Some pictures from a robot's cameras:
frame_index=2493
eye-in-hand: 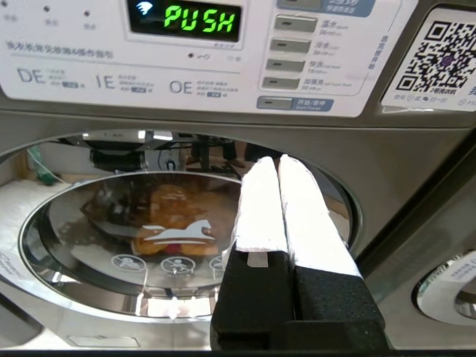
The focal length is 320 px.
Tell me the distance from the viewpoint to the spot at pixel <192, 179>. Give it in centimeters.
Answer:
36.2
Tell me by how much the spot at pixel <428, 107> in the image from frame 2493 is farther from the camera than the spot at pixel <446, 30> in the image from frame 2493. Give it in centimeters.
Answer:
5.9
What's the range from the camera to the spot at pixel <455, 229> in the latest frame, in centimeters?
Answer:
46.4
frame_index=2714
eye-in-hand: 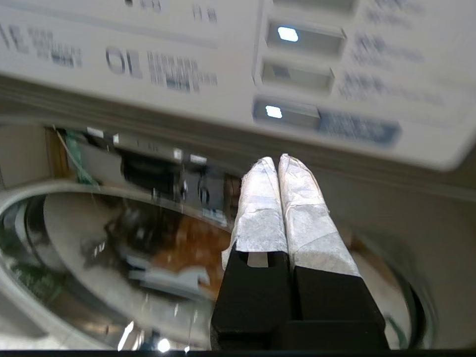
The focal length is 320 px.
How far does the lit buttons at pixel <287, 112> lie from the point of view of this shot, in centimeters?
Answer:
14.8
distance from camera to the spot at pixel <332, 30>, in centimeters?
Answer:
11.9
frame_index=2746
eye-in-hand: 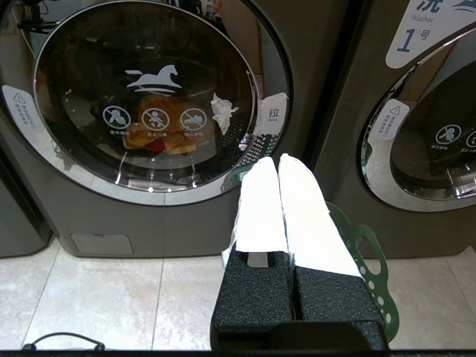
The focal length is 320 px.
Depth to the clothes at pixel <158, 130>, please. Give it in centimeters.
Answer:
69.0
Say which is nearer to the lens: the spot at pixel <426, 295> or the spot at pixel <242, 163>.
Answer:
spot at pixel <242, 163>
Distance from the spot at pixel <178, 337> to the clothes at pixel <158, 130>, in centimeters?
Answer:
57.5
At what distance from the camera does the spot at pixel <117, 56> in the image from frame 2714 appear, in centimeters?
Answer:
14.7
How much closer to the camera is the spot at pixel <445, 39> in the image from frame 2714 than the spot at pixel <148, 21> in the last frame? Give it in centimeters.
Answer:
41.7
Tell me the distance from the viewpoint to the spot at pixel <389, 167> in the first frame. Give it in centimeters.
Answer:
36.2
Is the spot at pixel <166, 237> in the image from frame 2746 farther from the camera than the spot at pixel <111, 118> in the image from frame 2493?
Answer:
Yep
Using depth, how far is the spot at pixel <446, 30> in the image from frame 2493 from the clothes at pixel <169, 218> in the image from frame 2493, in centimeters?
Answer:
34.6
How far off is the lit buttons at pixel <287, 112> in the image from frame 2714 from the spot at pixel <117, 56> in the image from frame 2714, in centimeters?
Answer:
7.9
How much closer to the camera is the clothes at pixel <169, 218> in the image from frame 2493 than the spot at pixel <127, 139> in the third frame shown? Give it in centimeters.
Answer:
27.2
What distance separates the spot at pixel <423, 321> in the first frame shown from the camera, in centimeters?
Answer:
78.0
